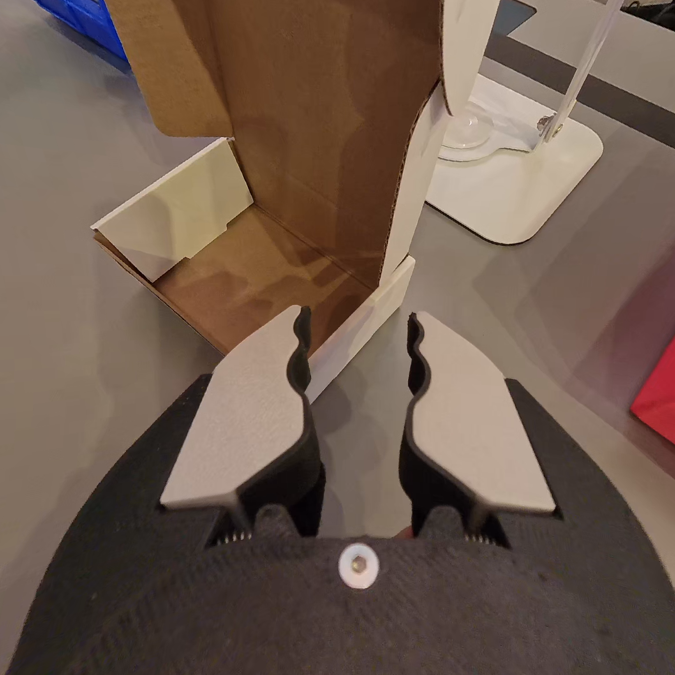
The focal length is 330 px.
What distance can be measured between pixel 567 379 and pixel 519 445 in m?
0.172

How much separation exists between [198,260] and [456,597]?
258mm

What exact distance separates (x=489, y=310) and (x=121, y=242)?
24.4cm

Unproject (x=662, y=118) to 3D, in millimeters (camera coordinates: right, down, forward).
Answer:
(308, -207, 293)

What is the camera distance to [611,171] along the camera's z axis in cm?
27.0

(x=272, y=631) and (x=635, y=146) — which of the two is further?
(x=635, y=146)

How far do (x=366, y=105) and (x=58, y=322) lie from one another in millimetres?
244

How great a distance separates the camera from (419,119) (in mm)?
98

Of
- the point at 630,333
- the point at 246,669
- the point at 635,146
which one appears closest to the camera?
the point at 246,669

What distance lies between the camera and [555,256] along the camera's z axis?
0.788 ft

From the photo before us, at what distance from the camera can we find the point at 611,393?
0.650 ft

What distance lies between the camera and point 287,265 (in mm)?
247

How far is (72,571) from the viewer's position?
54mm

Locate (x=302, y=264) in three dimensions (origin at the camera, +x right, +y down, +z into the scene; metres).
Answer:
(-0.024, -0.054, 0.247)

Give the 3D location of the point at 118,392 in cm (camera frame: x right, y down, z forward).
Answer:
(-13.6, 3.4, 21.9)

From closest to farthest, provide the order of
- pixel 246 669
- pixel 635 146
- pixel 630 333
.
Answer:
pixel 246 669 → pixel 630 333 → pixel 635 146

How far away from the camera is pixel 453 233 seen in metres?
0.254

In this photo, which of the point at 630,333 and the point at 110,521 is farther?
the point at 630,333

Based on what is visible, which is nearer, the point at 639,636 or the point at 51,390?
the point at 639,636

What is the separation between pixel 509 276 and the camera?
9.29 inches

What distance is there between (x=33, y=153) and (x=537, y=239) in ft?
1.426

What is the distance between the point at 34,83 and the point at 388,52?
0.423 metres

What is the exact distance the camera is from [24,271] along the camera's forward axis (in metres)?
0.260
